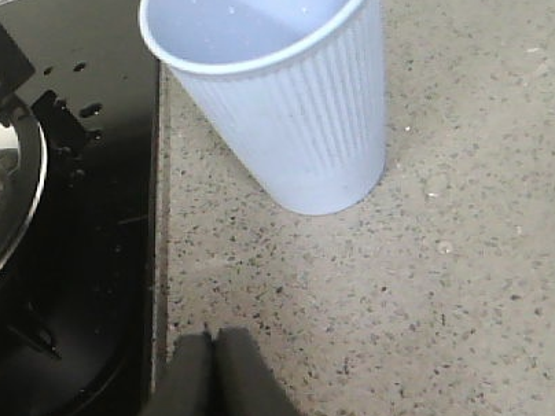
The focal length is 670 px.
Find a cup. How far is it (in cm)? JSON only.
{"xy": [260, 11], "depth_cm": 27.6}
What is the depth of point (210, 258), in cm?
29.8
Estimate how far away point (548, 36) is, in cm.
30.5
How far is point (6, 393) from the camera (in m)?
0.288
